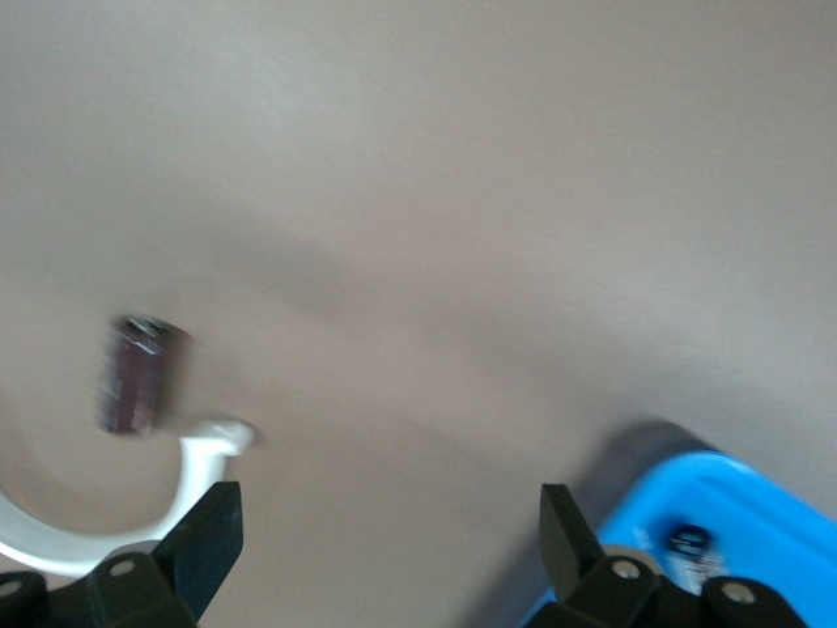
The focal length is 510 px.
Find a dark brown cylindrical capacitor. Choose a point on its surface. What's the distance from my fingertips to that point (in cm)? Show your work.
Where the fingertips would meet: pixel (390, 511), depth ≈ 16.4 cm
Dark brown cylindrical capacitor: pixel (140, 340), depth ≈ 27.4 cm
Forward = object depth − fingertip depth = 27.4 − 16.4 = 11.0 cm
Right of the fingertips ≈ -14.3 cm
Down from the fingertips ≈ -5.1 cm
Distance = √(forward² + right² + down²) = √(11.0² + (-14.3)² + (-5.1)²) = 18.7 cm
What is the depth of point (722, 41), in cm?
25.9
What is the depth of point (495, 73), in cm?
26.3
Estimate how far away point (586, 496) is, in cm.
31.5
